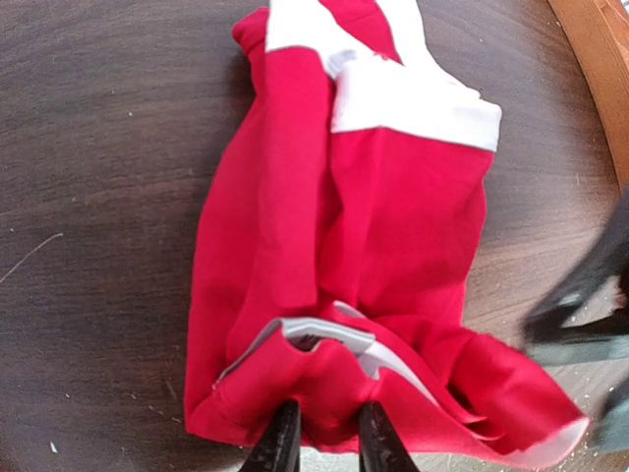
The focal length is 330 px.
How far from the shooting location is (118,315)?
9.2 centimetres

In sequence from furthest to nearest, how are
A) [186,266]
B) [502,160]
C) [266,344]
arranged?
[502,160], [186,266], [266,344]

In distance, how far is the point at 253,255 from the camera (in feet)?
0.307

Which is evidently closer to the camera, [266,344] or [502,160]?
[266,344]

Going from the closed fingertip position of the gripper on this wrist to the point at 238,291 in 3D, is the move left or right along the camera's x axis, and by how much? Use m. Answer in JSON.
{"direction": "left", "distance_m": 0.026}

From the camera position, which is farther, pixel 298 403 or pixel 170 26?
pixel 170 26

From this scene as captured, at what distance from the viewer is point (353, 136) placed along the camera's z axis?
0.339 ft

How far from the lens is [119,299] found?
3.65 inches

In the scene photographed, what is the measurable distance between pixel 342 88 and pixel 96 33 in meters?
0.106

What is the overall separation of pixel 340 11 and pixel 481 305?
0.471ft

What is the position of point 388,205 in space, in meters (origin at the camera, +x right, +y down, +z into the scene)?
(0.022, -0.014, 0.110)

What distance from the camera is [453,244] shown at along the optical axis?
12.1 centimetres

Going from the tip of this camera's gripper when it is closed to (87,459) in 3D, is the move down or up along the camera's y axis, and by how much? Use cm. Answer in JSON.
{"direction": "down", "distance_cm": 2.4}

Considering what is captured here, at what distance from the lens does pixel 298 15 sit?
9.4 centimetres

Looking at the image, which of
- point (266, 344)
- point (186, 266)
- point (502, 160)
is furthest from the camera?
point (502, 160)

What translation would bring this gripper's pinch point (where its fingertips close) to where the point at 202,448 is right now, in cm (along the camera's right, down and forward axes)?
(-4.3, 1.9, 0.2)

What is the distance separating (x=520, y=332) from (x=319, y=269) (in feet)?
0.412

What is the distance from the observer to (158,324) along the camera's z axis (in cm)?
9.6

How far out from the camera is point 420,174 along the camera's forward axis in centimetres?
11.5

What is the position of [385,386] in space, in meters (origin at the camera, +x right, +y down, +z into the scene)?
(0.018, 0.040, 0.087)

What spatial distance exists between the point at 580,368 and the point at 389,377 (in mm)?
194

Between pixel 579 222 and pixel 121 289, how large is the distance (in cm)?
26.6

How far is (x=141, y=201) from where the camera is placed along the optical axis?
0.098 metres

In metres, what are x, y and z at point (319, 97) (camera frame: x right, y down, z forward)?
(-0.001, -0.046, 0.096)

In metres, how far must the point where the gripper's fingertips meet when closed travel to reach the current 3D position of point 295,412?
0.014

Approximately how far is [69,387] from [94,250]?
49 mm

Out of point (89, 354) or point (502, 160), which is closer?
point (89, 354)
